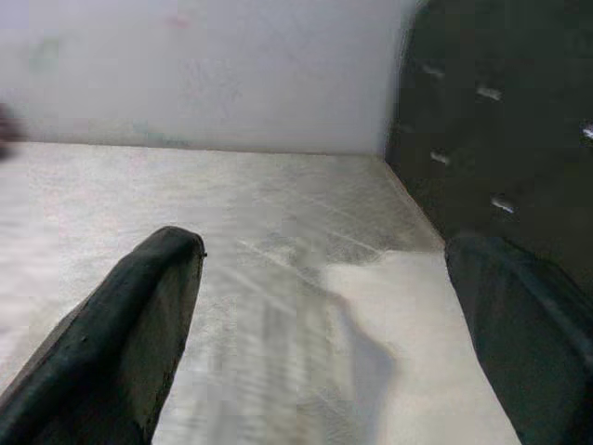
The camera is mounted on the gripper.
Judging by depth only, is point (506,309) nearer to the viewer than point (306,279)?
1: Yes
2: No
1
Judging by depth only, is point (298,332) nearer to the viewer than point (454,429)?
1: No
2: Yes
1
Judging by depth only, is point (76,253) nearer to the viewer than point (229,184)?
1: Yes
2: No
1
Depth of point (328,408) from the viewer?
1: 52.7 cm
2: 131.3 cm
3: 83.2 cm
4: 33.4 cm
1
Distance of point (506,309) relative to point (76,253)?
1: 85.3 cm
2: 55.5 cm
1
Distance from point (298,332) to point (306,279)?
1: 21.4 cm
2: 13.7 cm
2
